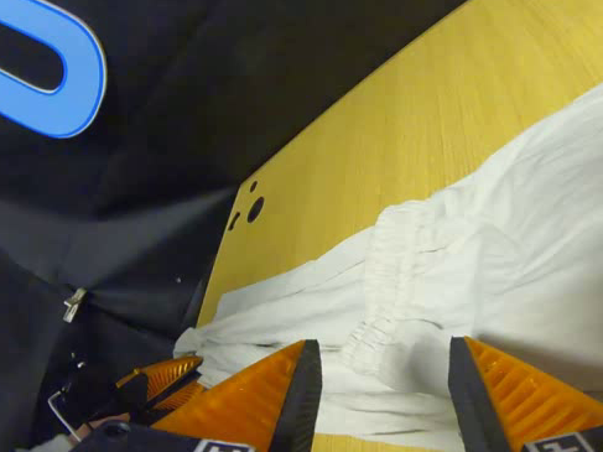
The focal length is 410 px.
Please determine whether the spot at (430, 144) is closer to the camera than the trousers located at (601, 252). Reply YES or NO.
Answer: NO
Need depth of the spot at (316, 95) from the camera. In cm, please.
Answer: 57.9 centimetres
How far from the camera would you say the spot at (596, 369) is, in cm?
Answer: 12.2 centimetres
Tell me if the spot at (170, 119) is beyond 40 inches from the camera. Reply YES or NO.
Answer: NO
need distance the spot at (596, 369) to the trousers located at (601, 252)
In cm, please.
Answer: 6.0 centimetres
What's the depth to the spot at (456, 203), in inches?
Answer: 10.4 inches
